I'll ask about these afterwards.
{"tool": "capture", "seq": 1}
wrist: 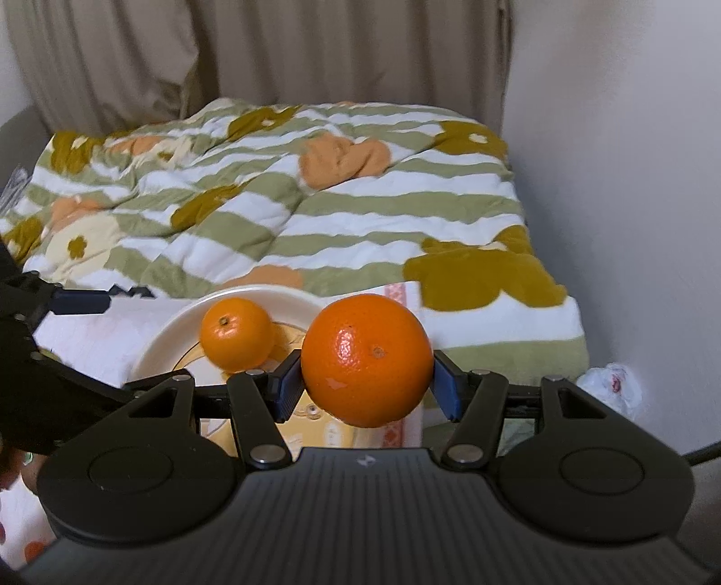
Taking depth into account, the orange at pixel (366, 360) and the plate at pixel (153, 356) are 21.4 centimetres apart.
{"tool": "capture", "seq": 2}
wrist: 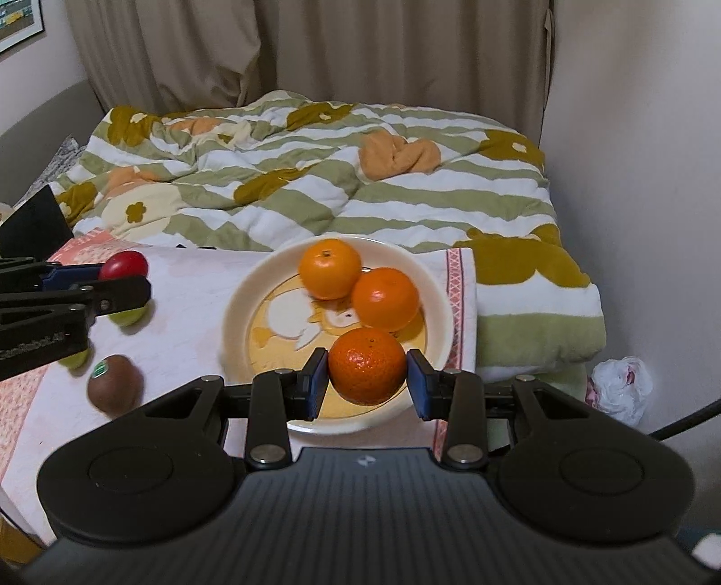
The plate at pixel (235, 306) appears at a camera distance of 29.4 centimetres.
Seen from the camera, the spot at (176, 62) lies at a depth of 106.3 centimetres.
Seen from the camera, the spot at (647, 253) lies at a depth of 50.2 centimetres.
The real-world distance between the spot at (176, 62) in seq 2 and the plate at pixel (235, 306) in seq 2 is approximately 140.3 centimetres.
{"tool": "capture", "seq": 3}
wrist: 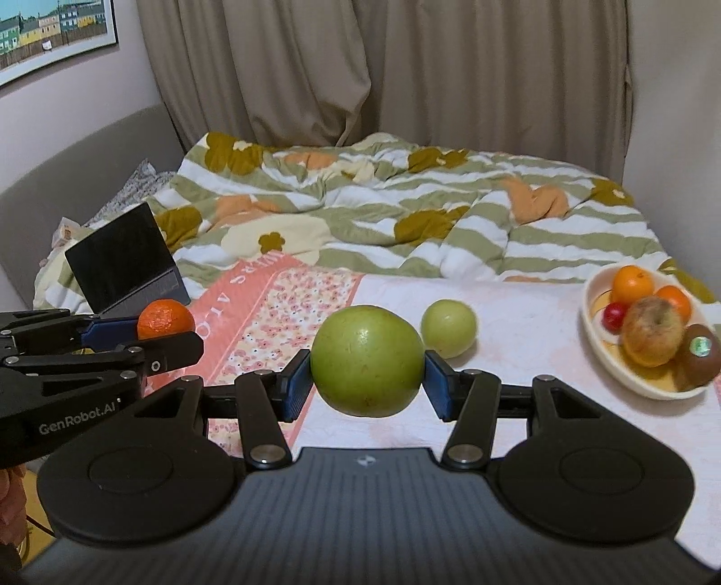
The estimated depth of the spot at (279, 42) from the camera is 108.9 centimetres.
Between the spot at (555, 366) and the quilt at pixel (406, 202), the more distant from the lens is the quilt at pixel (406, 202).
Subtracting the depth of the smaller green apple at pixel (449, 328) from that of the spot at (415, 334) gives -16.4 centimetres.
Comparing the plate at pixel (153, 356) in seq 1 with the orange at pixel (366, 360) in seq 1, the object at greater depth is the plate.
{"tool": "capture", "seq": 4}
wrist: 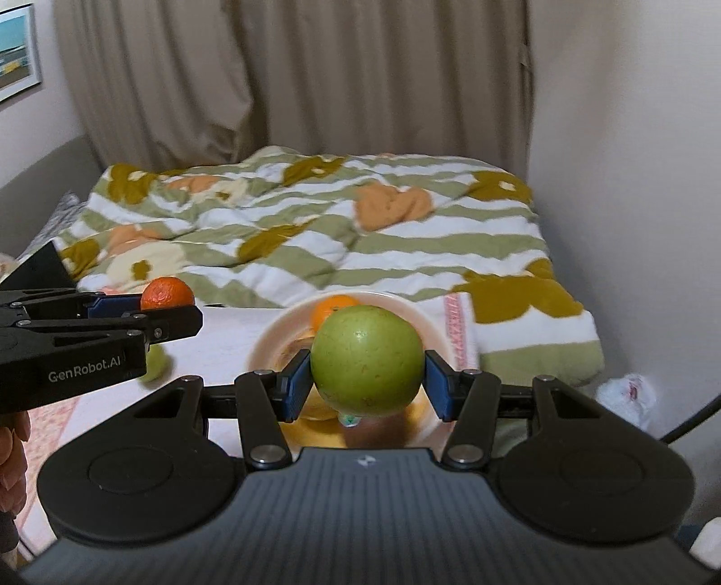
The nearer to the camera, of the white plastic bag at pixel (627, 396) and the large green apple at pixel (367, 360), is the large green apple.
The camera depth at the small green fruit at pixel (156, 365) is 32.0 centimetres.
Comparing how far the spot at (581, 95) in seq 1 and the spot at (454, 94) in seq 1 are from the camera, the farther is the spot at (454, 94) in seq 1.
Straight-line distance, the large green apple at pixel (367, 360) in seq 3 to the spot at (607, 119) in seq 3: 154.6 centimetres.
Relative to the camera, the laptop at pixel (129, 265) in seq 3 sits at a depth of 75.8 centimetres.
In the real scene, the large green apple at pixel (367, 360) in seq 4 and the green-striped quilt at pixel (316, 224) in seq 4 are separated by 72.3 centimetres, point to point.
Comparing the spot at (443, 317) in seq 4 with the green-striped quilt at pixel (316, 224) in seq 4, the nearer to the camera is the spot at (443, 317) in seq 4.
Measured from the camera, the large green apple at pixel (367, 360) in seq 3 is 11.3 centimetres away.
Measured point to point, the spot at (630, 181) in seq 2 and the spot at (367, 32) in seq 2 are 104.7 centimetres apart.
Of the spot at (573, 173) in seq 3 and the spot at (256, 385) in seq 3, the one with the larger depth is the spot at (573, 173) in seq 3.
